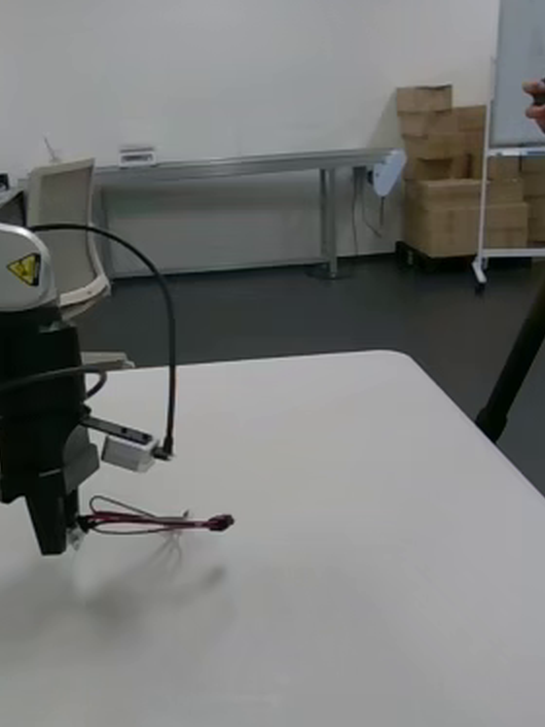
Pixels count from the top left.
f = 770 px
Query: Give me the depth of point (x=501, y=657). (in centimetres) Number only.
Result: 56.8
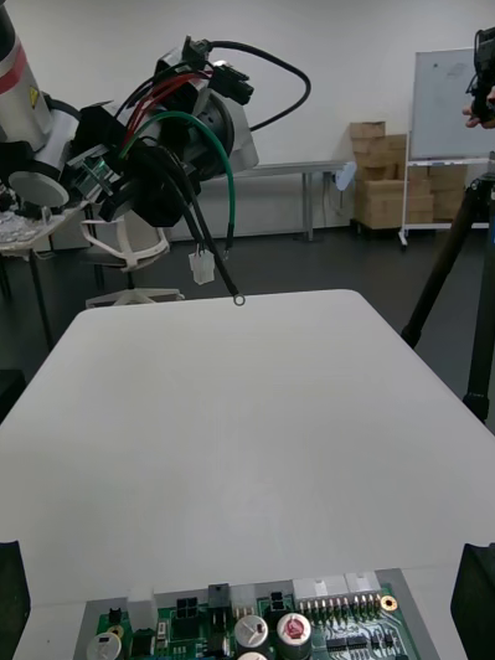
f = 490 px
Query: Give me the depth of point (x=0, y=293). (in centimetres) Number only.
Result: 399.1
